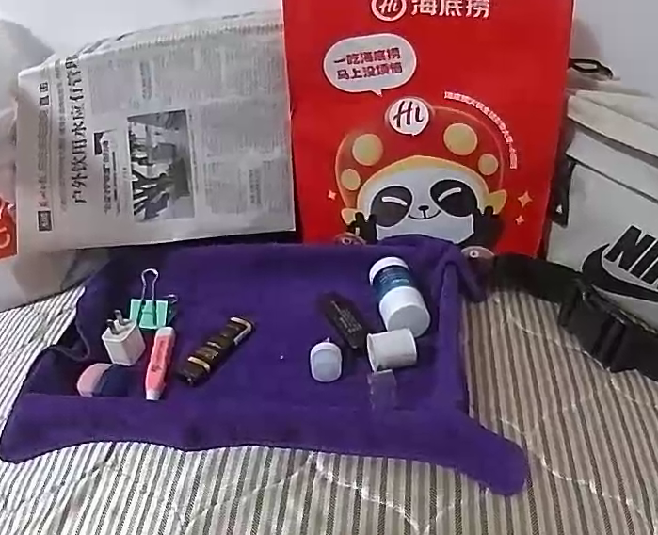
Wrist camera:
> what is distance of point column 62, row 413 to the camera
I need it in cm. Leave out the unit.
39.1
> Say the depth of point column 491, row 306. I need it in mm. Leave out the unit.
495
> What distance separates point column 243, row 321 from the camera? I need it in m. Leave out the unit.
0.484
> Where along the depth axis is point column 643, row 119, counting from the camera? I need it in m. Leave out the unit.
0.408
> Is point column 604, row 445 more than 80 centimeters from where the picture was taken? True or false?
false
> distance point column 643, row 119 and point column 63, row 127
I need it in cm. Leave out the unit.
50.8
